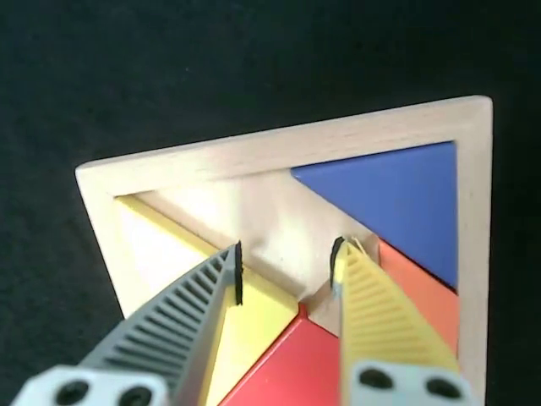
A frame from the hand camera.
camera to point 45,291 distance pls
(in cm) Approx. 13.6 centimeters
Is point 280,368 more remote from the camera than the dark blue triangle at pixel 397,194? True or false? True
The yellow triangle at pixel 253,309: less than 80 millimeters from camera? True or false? False
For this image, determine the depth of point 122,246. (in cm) Approx. 12.5 centimeters
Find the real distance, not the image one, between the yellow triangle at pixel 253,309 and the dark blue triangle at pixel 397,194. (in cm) Approx. 5.9 centimeters
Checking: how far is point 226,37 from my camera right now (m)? Approx. 0.108 meters
